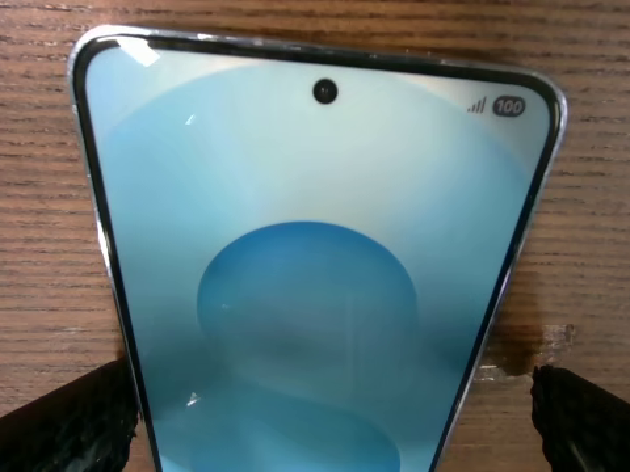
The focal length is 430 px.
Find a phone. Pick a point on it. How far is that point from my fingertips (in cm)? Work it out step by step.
Where the fingertips would meet: at (339, 387), depth ≈ 9.5 cm
Phone: at (318, 175), depth ≈ 6.8 cm
Forward = object depth - fingertip depth = 6.8 - 9.5 = -2.7 cm
Right of the fingertips ≈ -0.3 cm
Down from the fingertips ≈ -4.4 cm
Distance = √(forward² + right² + down²) = √((-2.7)² + (-0.3)² + (-4.4)²) = 5.2 cm
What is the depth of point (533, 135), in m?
0.065
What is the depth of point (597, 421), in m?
0.075
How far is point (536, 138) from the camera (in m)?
0.065
